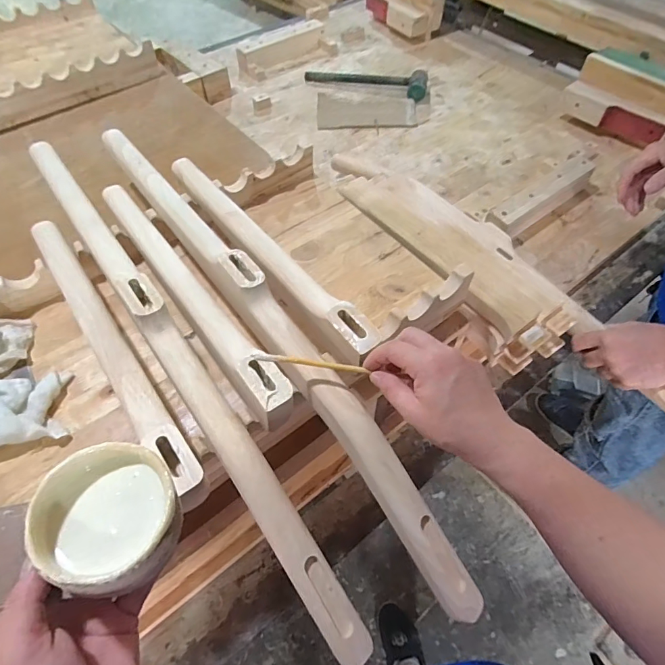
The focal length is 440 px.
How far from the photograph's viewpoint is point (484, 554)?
124.4 centimetres

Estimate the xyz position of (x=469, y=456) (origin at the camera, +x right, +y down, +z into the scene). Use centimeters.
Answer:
(10.3, 9.3, 33.3)

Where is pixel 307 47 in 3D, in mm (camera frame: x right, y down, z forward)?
(-73, -822, 1277)

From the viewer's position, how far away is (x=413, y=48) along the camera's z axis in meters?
1.292

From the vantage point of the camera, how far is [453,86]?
1179 millimetres

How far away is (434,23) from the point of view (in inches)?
50.63

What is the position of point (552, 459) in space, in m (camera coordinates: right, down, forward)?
(0.162, 0.094, 0.327)

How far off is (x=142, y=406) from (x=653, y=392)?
2.110 feet

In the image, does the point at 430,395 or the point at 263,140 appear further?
the point at 263,140

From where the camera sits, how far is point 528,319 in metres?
0.548

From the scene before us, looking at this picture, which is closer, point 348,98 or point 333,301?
point 333,301

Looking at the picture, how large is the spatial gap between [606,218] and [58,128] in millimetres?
1075

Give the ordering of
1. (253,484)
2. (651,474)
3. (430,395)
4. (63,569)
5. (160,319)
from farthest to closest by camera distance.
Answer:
(651,474) > (160,319) > (253,484) > (430,395) > (63,569)

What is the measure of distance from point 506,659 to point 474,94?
1.452 m

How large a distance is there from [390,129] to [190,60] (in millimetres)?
550

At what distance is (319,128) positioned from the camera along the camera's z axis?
1.085 metres

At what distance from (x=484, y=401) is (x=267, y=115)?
3.350 feet

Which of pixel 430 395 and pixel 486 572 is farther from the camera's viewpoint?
pixel 486 572

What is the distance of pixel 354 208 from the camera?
66.6cm

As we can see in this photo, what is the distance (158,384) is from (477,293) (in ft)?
1.326

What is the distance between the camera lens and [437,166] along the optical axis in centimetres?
98.5

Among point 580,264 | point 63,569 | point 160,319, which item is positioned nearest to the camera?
point 63,569

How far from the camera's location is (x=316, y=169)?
99.9 cm
